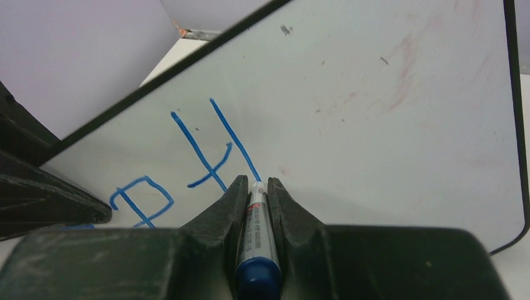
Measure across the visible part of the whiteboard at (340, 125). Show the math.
Real size ≈ 28.6 cm
Opposite edges: (86, 125), (521, 125)
Apparent size = 521 - 86 = 435 px
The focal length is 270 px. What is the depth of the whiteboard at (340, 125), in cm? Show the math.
Distance = focal length * real size / apparent size = 270 * 28.6 / 435 = 17.8 cm
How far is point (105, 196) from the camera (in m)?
0.176
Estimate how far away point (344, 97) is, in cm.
16.6
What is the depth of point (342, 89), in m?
0.163
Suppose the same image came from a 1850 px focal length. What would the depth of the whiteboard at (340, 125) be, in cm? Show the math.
Distance = focal length * real size / apparent size = 1850 * 28.6 / 435 = 121.6 cm
